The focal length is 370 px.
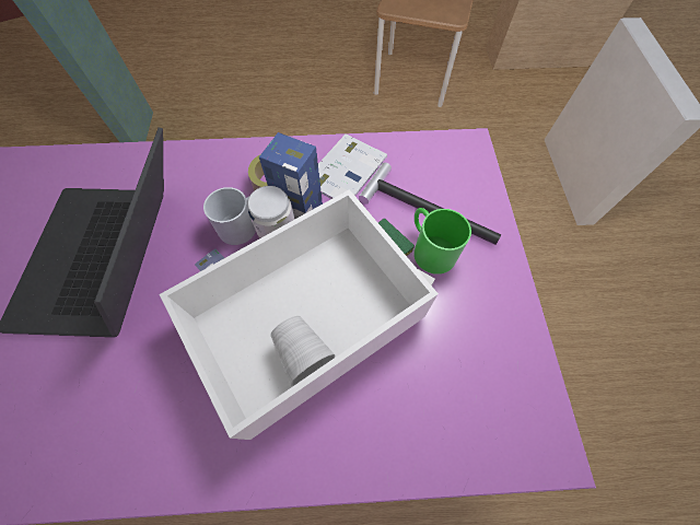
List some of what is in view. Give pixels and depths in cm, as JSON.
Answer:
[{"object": "jar", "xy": [269, 209], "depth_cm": 66.4}, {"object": "mug", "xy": [442, 234], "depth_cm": 78.1}, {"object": "book", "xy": [348, 166], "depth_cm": 87.3}]

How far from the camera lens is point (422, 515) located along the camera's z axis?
1.253 meters

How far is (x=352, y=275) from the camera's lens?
754mm

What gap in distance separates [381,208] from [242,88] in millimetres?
1798

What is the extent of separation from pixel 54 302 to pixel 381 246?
2.108ft

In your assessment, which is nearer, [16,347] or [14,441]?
[14,441]

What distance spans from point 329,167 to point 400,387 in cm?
51.4

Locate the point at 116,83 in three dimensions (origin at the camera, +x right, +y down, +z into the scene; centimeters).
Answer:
(-111.2, -85.2, 175.9)

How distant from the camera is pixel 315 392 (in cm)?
63.8

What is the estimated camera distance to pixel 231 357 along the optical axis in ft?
2.229

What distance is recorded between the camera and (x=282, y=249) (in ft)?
2.340

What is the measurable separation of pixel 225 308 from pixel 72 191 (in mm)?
474

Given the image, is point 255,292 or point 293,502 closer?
point 293,502

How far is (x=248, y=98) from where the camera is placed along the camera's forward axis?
2.161 meters

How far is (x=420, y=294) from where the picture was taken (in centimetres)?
65.2

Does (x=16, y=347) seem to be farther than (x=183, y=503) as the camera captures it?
Yes

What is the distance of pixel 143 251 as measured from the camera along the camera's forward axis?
0.763 metres

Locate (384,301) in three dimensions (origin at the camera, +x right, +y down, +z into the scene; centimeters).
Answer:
(6.8, 7.7, 72.9)
